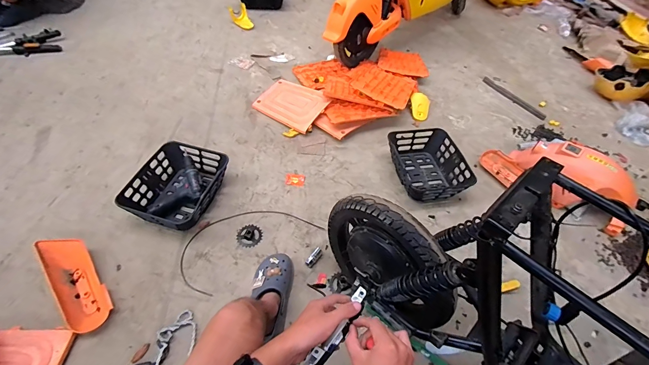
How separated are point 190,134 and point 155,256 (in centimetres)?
57.2

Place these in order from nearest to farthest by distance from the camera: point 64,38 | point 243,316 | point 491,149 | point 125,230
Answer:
point 243,316
point 125,230
point 491,149
point 64,38

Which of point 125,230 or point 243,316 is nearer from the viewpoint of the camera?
point 243,316

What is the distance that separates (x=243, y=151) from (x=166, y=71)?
0.760m

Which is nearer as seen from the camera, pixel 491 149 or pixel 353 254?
pixel 353 254

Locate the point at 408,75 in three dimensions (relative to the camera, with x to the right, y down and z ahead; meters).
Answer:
(0.459, -0.581, 1.730)

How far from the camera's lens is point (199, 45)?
1875 mm

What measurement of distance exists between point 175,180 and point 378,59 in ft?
4.149

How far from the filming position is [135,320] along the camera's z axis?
0.902m

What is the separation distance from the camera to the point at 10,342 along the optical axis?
805mm

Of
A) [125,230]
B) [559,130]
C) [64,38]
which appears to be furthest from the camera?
[64,38]

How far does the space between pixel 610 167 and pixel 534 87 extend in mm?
799

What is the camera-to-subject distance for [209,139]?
1.377 metres

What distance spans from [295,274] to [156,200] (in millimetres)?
580

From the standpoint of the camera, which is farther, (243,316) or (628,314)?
(628,314)

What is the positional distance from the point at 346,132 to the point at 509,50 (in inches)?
59.17

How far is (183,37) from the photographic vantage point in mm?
1901

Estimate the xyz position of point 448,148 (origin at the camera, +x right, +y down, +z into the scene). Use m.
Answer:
(0.523, -0.142, 1.333)

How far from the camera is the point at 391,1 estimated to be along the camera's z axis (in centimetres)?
167.0

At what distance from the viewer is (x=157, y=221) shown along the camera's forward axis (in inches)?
40.79

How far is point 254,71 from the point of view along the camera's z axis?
1732mm

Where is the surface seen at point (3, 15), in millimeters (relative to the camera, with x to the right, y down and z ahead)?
(-1887, -978, 1863)

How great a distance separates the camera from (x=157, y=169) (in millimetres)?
1174
